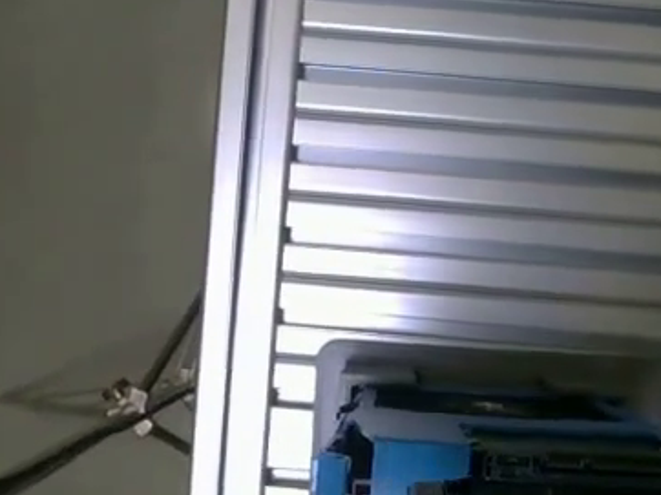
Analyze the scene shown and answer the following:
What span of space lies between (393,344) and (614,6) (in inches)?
7.77

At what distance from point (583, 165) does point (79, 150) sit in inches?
39.87

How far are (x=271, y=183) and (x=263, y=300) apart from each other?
0.189ft

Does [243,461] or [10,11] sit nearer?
[243,461]

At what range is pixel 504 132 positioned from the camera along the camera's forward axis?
0.35 meters

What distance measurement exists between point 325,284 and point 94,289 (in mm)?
916

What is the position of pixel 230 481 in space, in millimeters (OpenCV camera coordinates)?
(-49, 115, 354)

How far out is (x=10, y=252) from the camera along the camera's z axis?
1.21 meters

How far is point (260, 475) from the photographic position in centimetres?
35.3

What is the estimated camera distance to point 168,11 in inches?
47.38

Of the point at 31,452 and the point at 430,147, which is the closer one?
the point at 430,147

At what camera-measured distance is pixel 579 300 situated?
0.34 meters

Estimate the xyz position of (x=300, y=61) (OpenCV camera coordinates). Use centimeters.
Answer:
(-1.4, -9.1, 36.4)

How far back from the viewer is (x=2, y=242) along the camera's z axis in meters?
1.21

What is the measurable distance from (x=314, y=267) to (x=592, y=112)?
0.15 m

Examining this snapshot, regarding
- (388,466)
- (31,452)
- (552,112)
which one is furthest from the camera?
(31,452)

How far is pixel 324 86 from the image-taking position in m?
0.36

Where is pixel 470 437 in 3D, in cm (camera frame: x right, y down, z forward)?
(4.1, 5.6, 20.6)

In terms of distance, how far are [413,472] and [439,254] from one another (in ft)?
0.57

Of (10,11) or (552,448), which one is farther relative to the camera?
(10,11)

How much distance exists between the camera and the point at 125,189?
47.04 inches

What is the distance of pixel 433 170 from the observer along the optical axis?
354 mm

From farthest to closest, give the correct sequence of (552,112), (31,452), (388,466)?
(31,452), (552,112), (388,466)
